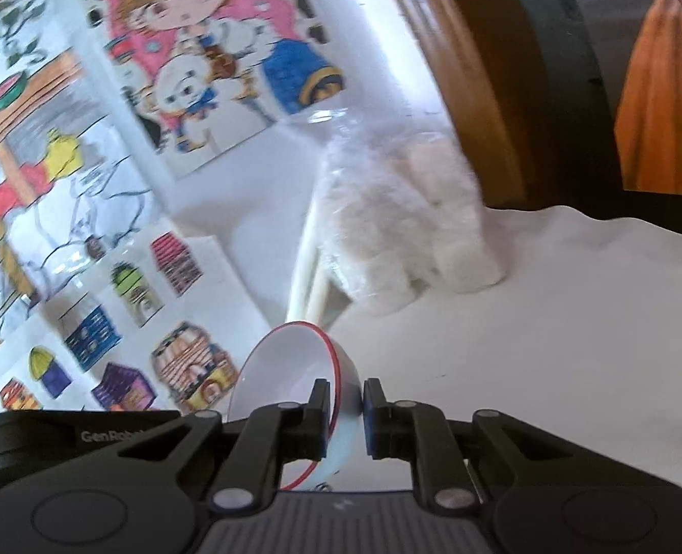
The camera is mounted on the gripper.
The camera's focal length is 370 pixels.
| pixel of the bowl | [299, 377] |
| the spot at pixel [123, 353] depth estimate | 340 mm |
